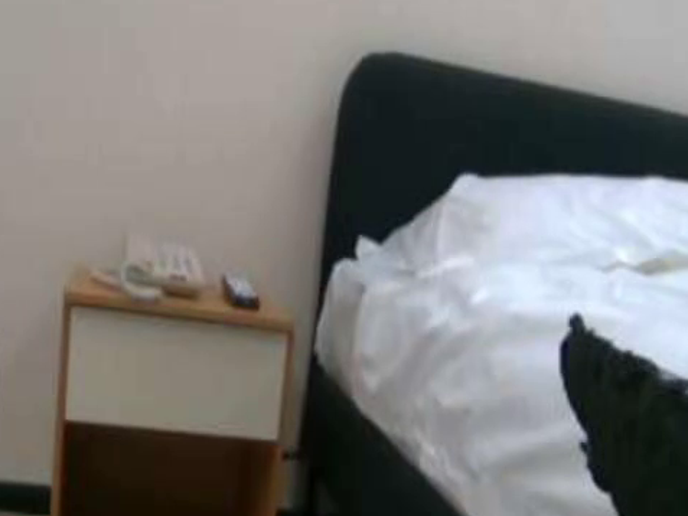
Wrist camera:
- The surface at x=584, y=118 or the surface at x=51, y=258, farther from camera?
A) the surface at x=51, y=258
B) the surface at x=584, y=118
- B
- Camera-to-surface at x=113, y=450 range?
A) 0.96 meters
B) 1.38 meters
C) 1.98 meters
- B
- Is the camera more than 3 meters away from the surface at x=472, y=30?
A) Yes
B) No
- B
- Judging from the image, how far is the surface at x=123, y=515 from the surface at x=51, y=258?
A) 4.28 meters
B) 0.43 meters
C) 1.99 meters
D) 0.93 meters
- B
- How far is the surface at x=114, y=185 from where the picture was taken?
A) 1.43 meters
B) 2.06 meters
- A
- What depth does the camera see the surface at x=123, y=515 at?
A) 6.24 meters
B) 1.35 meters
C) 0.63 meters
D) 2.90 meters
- B
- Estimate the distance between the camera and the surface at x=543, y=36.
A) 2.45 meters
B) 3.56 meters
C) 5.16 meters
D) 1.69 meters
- D
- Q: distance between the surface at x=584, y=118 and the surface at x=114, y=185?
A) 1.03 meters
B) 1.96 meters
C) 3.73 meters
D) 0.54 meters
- A
